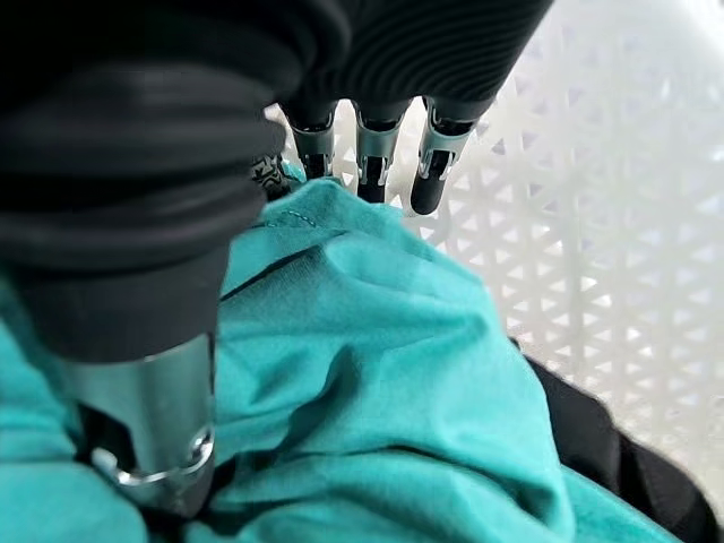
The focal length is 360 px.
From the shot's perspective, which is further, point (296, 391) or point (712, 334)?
point (712, 334)

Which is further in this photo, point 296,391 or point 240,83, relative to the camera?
point 296,391

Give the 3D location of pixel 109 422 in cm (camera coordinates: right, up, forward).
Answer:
(-3.9, -2.2, 6.0)

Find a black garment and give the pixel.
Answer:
[611,454]

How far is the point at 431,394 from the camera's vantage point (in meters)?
0.08

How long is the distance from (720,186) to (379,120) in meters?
0.11

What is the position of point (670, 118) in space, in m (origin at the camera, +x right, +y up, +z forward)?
(0.101, 0.053, 0.110)

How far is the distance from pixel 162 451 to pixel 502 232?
0.457ft

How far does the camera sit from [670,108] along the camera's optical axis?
0.356 feet

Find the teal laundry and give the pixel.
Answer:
(385, 372)

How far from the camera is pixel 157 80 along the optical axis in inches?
1.68

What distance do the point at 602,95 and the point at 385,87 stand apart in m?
0.08

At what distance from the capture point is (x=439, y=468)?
0.244ft

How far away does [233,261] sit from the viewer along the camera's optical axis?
0.289 ft

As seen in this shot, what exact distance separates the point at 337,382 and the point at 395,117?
79 millimetres

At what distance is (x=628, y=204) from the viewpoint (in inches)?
4.96

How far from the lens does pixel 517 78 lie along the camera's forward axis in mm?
118

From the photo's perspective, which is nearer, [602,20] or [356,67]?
[356,67]

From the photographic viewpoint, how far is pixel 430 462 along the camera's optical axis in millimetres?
76
